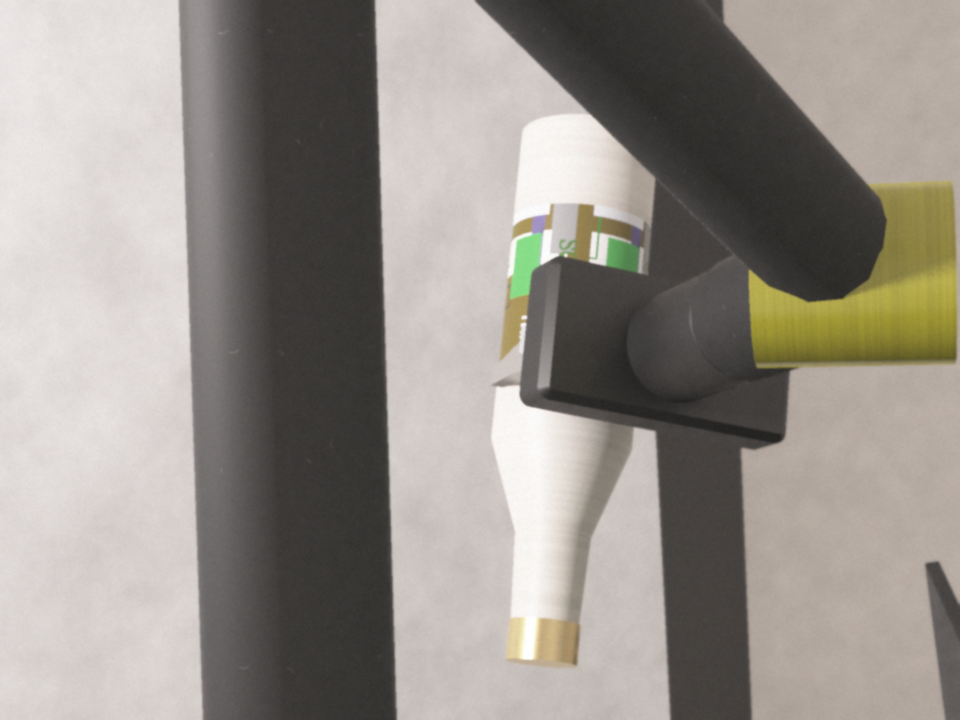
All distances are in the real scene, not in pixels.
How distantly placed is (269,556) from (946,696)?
2.323ft

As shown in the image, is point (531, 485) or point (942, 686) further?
point (942, 686)

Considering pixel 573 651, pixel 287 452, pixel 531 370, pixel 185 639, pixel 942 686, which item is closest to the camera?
pixel 287 452

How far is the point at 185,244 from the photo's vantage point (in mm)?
1300

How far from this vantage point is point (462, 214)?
1.428 metres

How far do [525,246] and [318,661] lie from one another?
0.423m

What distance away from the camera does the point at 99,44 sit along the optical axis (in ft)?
4.078

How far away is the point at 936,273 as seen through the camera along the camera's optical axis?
0.615 meters

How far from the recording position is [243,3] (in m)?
0.440

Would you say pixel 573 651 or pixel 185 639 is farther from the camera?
pixel 185 639

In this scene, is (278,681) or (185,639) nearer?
(278,681)

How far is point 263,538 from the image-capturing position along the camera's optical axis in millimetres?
444

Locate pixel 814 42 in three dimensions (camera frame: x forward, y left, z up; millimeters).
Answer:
(2965, -499, 473)

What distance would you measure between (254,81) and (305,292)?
0.048 metres

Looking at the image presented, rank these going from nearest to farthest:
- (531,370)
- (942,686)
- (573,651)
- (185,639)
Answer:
1. (531,370)
2. (573,651)
3. (942,686)
4. (185,639)

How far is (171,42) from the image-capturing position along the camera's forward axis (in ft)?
4.173

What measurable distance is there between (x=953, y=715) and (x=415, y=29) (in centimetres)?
60.8

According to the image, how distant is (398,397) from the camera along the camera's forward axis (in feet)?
4.657

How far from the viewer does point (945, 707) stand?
1.086m

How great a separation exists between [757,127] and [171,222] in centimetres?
77.5

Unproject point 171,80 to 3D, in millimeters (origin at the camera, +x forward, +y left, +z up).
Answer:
(1276, 198, 179)

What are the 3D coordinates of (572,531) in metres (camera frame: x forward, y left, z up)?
(0.823, -0.038, -0.071)
